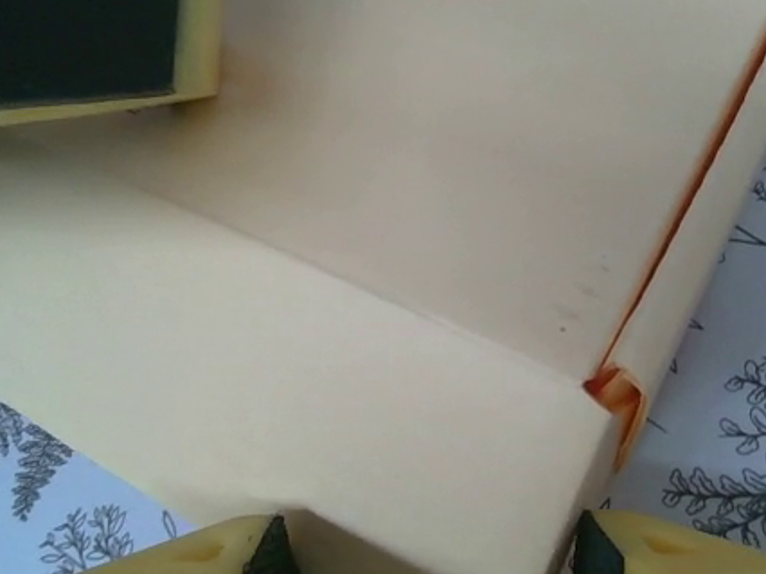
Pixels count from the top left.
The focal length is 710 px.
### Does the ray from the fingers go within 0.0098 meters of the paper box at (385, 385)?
no

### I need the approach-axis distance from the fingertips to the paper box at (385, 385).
about 9 millimeters

